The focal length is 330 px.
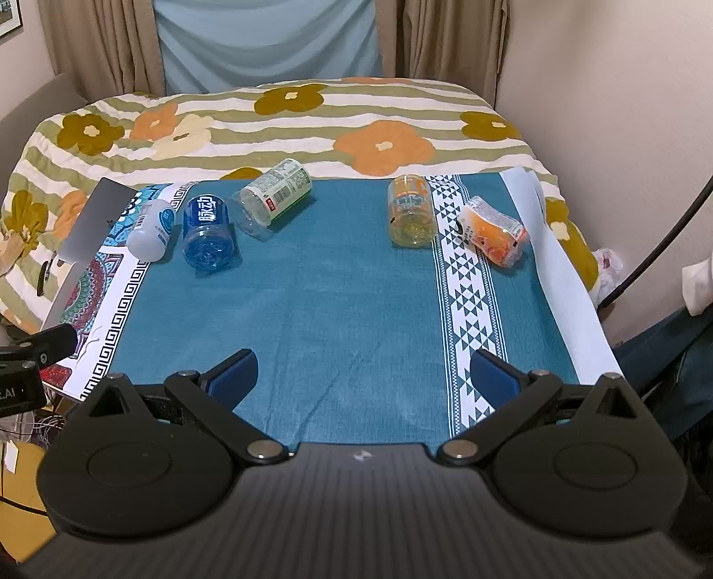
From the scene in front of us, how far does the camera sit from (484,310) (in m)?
0.364

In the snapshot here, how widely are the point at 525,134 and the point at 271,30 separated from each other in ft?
4.070

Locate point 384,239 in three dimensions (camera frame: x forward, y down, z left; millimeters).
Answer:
(430, -49, -30)

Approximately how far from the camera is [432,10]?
1.056 metres

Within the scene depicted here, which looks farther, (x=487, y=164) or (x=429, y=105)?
(x=429, y=105)

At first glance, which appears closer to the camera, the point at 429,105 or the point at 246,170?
the point at 246,170

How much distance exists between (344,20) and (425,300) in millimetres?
1494

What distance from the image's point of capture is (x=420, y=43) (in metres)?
1.202

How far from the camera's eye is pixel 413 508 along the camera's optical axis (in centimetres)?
4.2

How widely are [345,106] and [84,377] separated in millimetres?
1059

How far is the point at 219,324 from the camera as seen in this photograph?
35.5cm

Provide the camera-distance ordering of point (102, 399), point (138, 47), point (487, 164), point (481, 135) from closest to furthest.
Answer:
point (102, 399)
point (487, 164)
point (481, 135)
point (138, 47)

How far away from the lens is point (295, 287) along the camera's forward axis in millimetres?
386

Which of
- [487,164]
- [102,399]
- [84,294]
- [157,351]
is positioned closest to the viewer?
[102,399]

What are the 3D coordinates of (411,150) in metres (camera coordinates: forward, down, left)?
(0.883, -0.356, -0.143)

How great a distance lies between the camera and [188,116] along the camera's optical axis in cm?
104.2

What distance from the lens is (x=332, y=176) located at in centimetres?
81.8

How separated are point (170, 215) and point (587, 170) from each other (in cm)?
104.8

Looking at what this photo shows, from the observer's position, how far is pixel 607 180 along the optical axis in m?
0.706

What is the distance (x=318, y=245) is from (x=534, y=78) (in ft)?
3.677

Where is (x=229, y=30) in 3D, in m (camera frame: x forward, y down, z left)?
(1.178, -1.185, 0.634)

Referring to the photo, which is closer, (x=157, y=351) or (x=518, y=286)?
(x=157, y=351)

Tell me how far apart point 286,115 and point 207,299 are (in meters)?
0.854
